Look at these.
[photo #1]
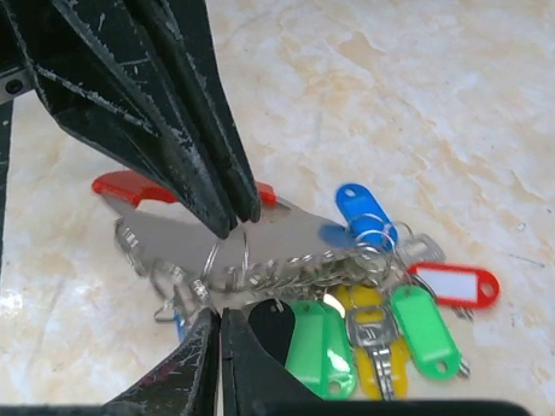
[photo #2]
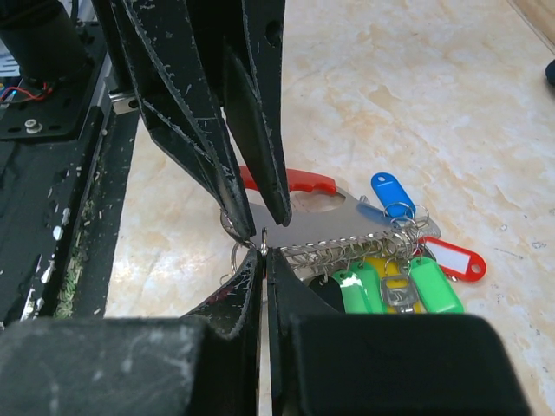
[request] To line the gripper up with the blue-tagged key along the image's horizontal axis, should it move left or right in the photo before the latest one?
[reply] right
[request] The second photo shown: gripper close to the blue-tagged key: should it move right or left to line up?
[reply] right
